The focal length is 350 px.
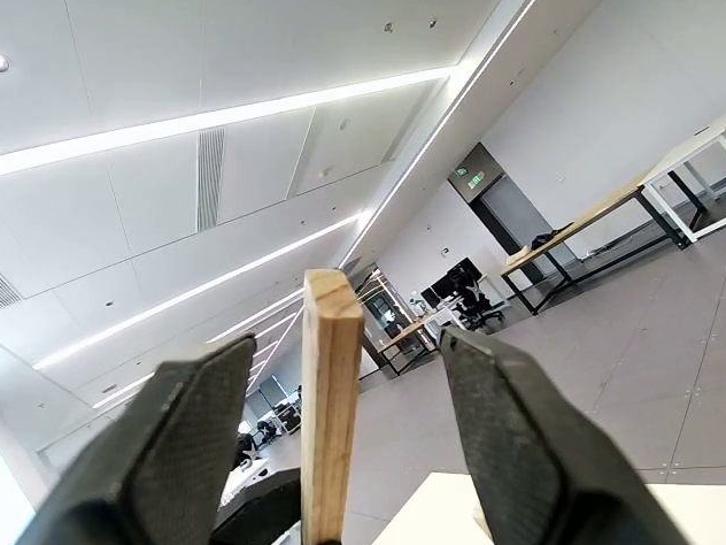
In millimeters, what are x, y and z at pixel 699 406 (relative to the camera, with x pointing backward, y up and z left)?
(-1291, -506, -1275)

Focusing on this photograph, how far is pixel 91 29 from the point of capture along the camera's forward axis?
154.1cm

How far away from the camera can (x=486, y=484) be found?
72mm

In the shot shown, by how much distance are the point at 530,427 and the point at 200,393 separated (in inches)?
2.49

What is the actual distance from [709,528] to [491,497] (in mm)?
439

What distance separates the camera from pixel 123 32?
1.630m

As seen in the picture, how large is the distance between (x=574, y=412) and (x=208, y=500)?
76 millimetres

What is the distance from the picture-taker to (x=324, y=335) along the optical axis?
9.3cm

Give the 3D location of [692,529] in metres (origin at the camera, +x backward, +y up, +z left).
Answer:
(-0.322, -0.255, -0.329)

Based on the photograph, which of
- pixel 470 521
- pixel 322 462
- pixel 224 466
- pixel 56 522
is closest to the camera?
pixel 56 522

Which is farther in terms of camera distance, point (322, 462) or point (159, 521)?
point (322, 462)

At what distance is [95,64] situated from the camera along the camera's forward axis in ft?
5.402

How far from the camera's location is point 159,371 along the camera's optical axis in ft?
0.234

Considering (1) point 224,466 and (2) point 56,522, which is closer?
(2) point 56,522

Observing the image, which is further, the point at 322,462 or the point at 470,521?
the point at 470,521

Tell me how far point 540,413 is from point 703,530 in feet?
1.484

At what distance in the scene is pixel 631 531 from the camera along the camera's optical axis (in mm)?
46

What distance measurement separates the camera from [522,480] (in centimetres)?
6.1

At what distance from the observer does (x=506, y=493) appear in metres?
0.066

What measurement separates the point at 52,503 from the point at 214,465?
0.032m

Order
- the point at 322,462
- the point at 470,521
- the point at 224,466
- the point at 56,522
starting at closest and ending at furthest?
the point at 56,522 < the point at 224,466 < the point at 322,462 < the point at 470,521

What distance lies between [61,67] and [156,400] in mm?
2172

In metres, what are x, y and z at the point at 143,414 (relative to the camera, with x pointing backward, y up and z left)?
(-0.060, -0.026, 0.040)
